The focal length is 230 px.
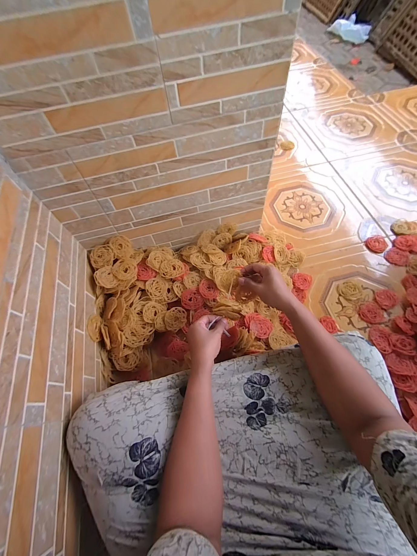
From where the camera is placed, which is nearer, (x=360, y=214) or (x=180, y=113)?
(x=180, y=113)

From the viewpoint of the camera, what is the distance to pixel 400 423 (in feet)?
1.074

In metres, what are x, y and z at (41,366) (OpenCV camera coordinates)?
(-0.261, 0.138, 0.363)

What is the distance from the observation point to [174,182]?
0.518 meters

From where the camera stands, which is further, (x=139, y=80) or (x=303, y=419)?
(x=303, y=419)

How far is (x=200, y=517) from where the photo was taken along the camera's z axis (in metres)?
0.296

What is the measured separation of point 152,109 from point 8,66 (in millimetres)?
188

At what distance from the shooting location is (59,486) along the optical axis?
0.342 m

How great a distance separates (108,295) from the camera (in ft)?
2.114

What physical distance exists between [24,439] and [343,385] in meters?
0.464

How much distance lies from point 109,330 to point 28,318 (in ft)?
0.736

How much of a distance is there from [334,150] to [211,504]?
1.201m

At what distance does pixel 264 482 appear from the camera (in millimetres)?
364

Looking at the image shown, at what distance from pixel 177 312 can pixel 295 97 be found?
1280 millimetres

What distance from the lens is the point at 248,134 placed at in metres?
0.465

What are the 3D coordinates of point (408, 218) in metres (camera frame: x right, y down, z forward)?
(0.673, -0.201, 0.785)

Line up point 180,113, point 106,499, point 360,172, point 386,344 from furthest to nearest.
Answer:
1. point 360,172
2. point 386,344
3. point 180,113
4. point 106,499

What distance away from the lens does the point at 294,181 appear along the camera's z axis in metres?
0.906

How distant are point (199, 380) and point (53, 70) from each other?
0.509m

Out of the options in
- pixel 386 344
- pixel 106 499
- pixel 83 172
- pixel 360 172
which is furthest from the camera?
pixel 360 172

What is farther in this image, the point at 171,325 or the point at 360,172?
the point at 360,172

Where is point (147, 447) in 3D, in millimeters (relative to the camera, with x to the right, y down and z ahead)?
(-92, 256, 351)

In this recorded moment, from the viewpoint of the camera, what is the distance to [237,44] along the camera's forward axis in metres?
0.344
